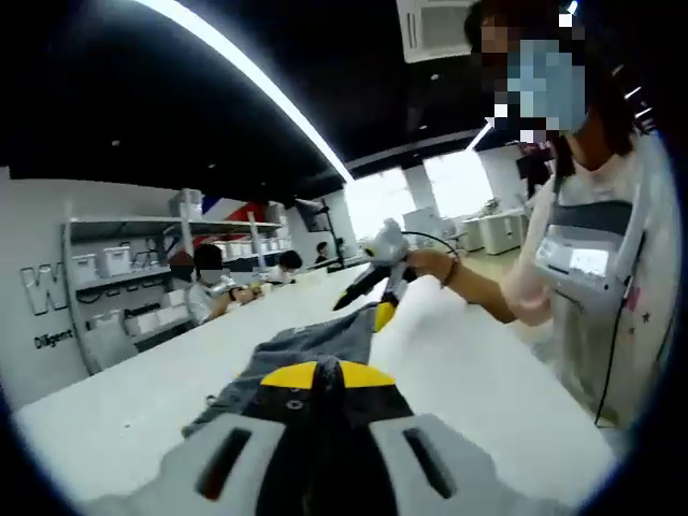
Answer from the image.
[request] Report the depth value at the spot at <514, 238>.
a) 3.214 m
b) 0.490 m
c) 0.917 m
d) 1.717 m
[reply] a)
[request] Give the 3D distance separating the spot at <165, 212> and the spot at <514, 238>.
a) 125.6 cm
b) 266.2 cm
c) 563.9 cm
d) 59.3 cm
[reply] c)
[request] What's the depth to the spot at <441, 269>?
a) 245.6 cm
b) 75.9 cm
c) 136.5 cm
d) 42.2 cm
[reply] d)
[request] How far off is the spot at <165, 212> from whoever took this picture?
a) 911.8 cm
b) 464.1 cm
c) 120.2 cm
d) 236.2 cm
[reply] d)
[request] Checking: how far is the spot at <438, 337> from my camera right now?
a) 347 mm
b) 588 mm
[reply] a)
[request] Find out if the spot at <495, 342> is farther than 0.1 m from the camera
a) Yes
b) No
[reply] a)
